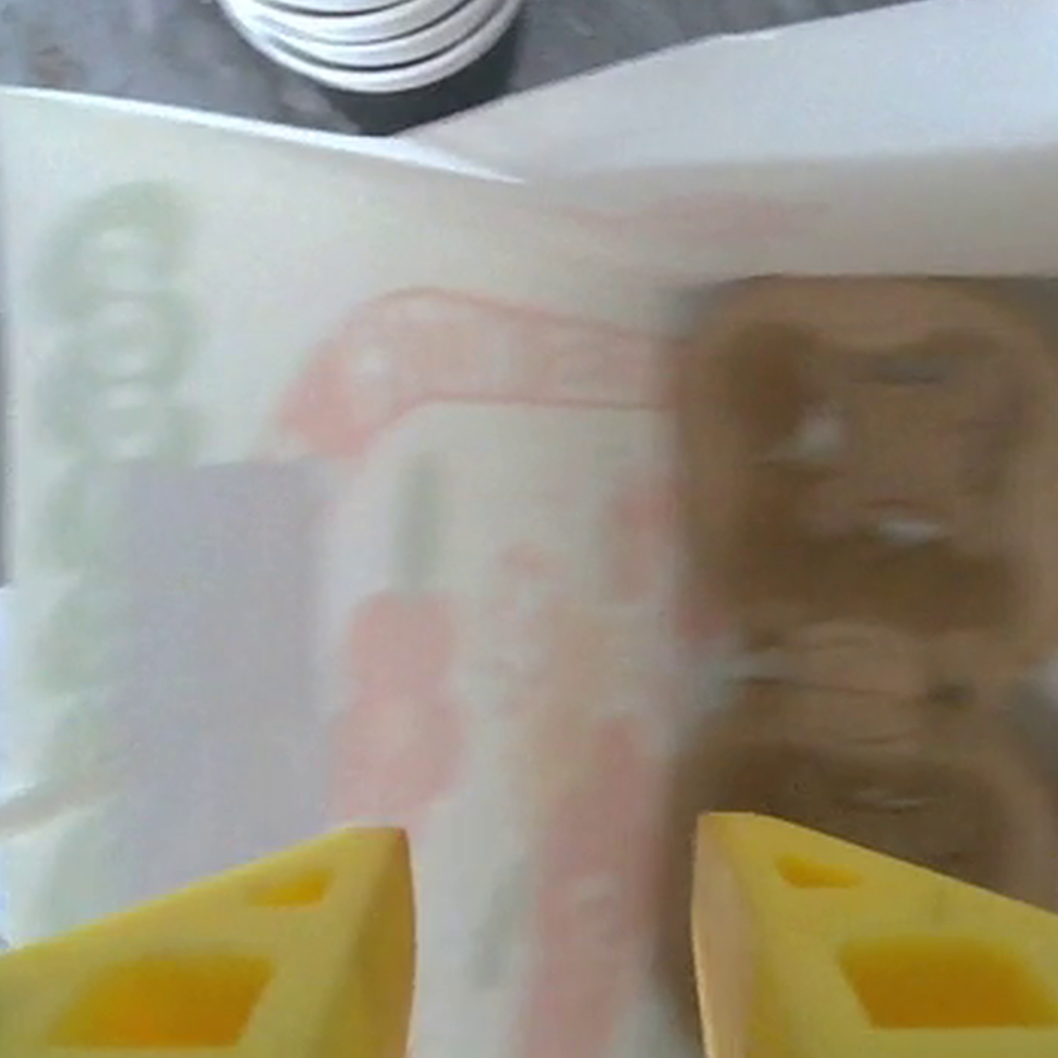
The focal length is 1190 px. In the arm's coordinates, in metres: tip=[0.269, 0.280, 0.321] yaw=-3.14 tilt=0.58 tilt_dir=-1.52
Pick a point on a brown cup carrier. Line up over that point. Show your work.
Brown cup carrier: at (880, 428)
Where the gripper would land: (582, 658)
Offset right in the picture ≈ 0.075 m
Offset up in the picture ≈ 0.061 m
Picture right, in the arm's axes = (cos(yaw), sin(yaw)) = (cos(-3.14), sin(-3.14)) = (-1.000, -0.002)
Picture up, in the arm's axes = (-sin(yaw), cos(yaw)) = (0.002, -1.000)
Move = offset right × picture right + offset up × picture up = 0.075 × (-1.000, -0.002) + 0.061 × (0.002, -1.000) = (-0.075, -0.061) m
Target = tip + move = (0.269, 0.280) + (-0.075, -0.061) = (0.194, 0.219) m
Length of the move = √((-0.075)² + (-0.061)²) = 0.097 m
Already lined up (within 0.02 m)? 0.097 ≥ 0.02, so no
